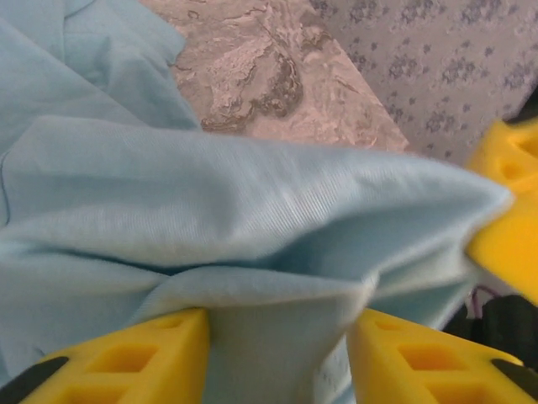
### Distance of the cloth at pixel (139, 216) from the gripper fingertips?
about 4.8cm

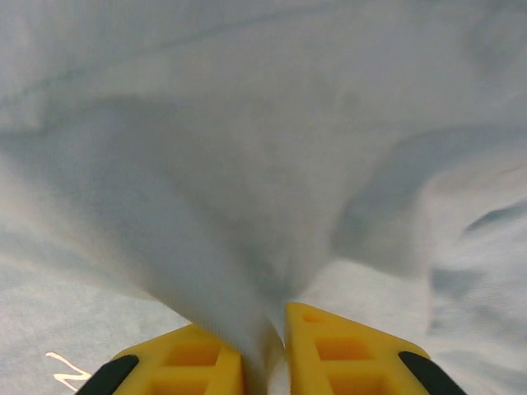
### Distance of the cloth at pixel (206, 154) from the gripper fingertips?
about 5.4cm

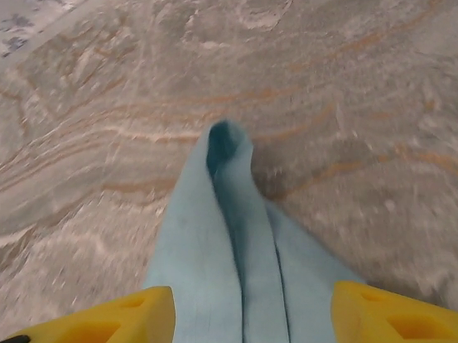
### Distance of the cloth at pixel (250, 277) from the gripper fingertips?
about 3.2cm

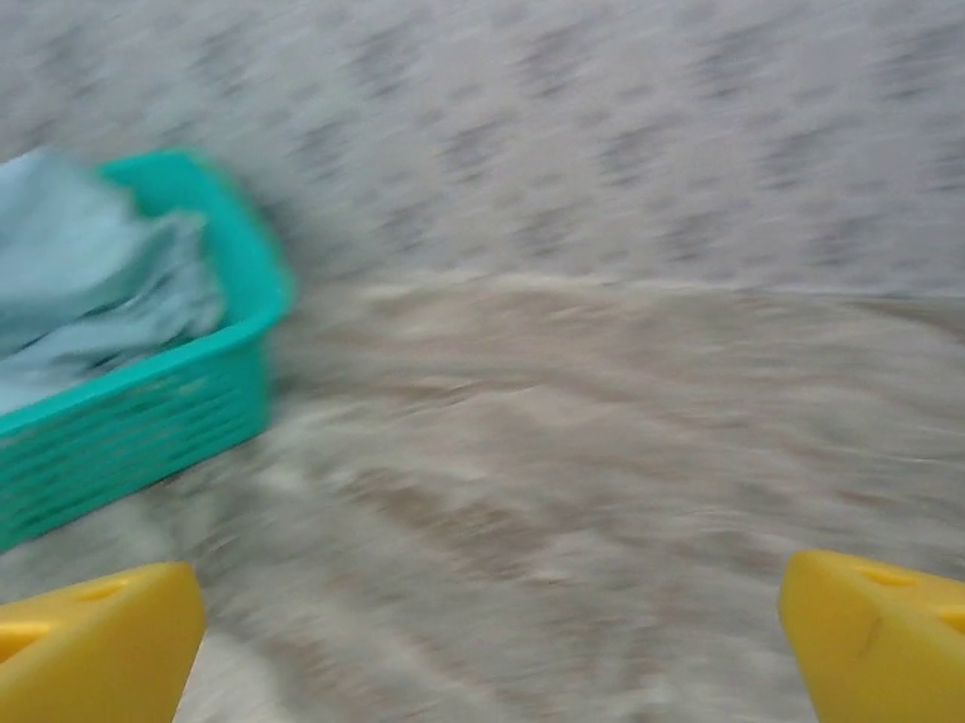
### Distance of the cloth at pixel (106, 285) from the gripper fingertips?
about 37.9cm

